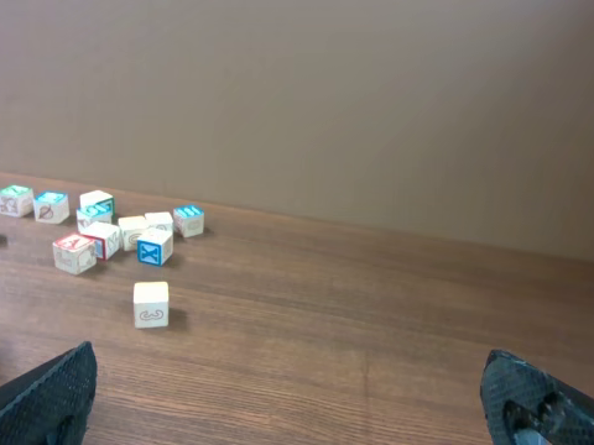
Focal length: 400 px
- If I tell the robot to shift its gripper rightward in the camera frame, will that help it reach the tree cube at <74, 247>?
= no
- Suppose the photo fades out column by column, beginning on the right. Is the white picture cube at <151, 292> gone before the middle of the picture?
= no
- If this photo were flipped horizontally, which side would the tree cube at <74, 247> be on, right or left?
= right
